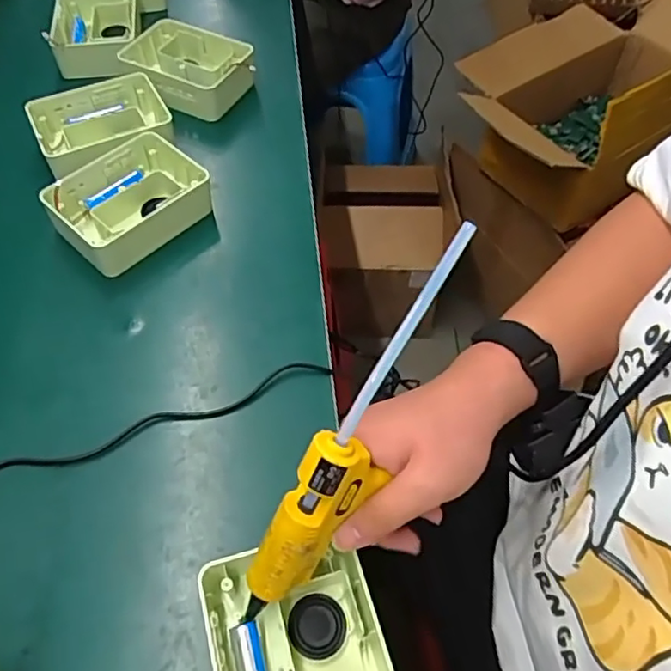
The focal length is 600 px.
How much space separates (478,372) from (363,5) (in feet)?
3.289

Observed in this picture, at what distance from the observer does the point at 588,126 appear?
1165mm

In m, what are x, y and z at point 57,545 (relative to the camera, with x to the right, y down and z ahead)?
(-0.206, 0.153, 0.444)

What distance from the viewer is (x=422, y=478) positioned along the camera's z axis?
1.235 ft

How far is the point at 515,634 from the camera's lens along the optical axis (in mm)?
434

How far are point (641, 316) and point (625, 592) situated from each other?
0.148 meters

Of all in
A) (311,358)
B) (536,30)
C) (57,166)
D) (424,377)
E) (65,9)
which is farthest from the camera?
(424,377)

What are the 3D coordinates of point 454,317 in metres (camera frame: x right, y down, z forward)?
(0.278, -0.049, 1.439)

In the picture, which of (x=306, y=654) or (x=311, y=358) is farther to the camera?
(x=311, y=358)

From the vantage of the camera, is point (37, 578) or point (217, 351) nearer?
point (37, 578)

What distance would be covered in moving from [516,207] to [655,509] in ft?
3.061

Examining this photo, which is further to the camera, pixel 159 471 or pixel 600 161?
pixel 600 161

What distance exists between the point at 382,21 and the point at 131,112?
73.1cm

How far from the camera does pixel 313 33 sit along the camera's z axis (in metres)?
1.123

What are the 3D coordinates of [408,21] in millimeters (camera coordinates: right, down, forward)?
(154, -673, 1238)

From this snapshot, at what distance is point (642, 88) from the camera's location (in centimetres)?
86.4

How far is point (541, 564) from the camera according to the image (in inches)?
15.57

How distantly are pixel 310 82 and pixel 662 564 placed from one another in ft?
3.579

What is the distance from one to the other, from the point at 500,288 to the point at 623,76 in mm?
503

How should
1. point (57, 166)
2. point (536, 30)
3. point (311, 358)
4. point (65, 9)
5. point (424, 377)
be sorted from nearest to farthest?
point (311, 358) → point (57, 166) → point (65, 9) → point (536, 30) → point (424, 377)

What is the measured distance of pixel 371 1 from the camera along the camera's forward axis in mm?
1141

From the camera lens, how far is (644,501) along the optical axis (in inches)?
12.13

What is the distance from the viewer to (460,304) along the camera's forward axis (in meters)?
1.436
